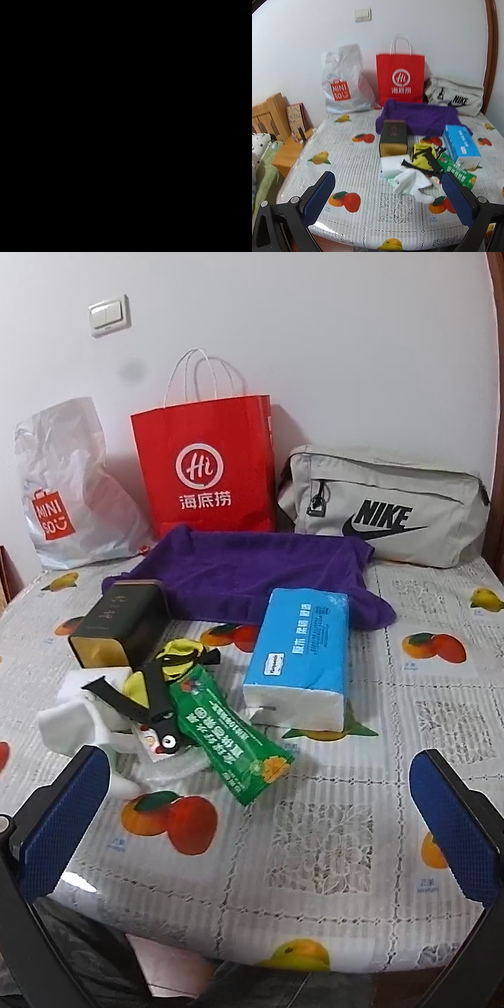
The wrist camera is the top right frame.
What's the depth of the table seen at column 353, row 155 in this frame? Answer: Its depth is about 15.5 inches.
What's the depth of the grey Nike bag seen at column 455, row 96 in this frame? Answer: Its depth is about 21.4 inches.
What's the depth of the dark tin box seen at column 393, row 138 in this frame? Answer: Its depth is about 14.0 inches.
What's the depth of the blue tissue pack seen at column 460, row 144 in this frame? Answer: Its depth is about 12.5 inches.
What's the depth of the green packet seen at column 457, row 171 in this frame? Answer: Its depth is about 10.2 inches.
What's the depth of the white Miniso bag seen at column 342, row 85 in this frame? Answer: Its depth is about 20.4 inches.
